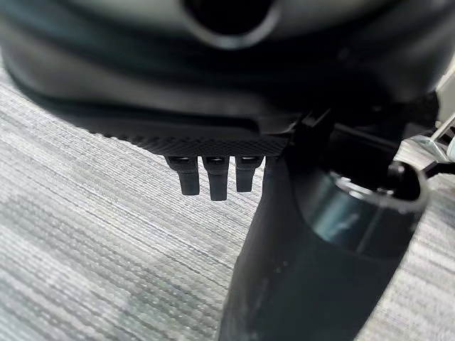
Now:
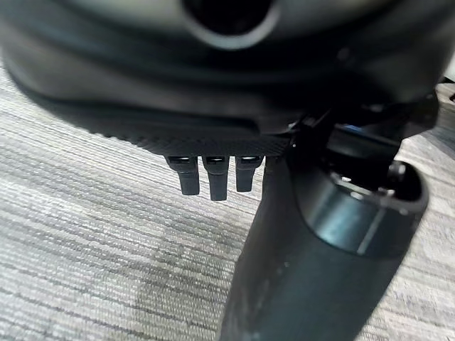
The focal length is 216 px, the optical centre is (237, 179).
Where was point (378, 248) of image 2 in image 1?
on the gripper
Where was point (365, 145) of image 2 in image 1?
on the gripper
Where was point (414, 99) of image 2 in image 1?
on the gripper
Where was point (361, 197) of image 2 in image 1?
on the gripper
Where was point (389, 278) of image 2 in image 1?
on the gripper
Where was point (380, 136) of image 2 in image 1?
on the gripper
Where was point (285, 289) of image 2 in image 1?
on the gripper
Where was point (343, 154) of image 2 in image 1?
on the gripper
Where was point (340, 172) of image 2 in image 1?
on the gripper
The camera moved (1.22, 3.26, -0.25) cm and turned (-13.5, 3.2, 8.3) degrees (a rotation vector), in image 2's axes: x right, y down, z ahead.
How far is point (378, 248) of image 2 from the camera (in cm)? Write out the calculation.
Same point in image 1: it moves with the camera, so can't triangulate
Estimated depth ≈ 4.9 cm
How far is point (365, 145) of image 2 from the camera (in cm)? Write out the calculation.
Same point in image 1: it moves with the camera, so can't triangulate
Estimated depth ≈ 5.7 cm
